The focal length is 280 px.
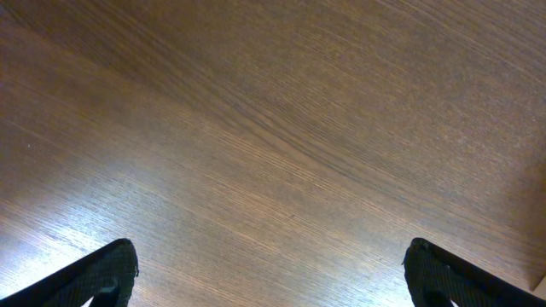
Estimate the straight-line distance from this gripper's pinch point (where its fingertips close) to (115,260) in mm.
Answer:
49

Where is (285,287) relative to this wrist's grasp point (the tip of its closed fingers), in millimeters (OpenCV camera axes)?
(13, 114, 211)

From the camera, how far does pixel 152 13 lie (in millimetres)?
265

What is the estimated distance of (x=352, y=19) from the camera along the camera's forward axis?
0.262 metres

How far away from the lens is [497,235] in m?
0.292

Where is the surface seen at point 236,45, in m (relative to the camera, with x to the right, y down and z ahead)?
(-0.037, -0.105, 0.268)

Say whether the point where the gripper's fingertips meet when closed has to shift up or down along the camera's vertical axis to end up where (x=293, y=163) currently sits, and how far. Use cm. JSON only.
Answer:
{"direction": "up", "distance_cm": 2.4}

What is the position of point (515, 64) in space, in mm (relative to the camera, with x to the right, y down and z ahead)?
(233, -87, 265)

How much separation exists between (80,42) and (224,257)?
0.264 m

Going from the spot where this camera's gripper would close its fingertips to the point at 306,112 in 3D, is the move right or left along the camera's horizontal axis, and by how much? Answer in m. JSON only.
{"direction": "right", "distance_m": 0.033}

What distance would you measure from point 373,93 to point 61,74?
1.022ft

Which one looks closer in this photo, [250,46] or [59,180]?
[250,46]

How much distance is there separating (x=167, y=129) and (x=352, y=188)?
0.199m

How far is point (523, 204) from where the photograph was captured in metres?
0.286

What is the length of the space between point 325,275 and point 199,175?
17.5 cm

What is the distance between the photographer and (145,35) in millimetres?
268

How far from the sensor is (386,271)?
30.0 centimetres

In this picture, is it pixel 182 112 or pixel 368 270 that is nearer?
pixel 182 112

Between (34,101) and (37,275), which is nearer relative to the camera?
(34,101)

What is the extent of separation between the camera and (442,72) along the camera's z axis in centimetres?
26.7

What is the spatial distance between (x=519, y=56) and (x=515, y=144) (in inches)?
3.36

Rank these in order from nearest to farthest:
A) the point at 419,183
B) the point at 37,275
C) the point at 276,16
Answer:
1. the point at 276,16
2. the point at 419,183
3. the point at 37,275

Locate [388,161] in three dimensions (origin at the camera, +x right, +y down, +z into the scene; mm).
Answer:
(116, 7, 282)

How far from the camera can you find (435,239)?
0.293 meters

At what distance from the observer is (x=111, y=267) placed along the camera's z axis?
8.1 cm

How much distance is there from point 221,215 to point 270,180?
0.065 m

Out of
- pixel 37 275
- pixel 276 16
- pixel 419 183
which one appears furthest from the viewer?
pixel 37 275
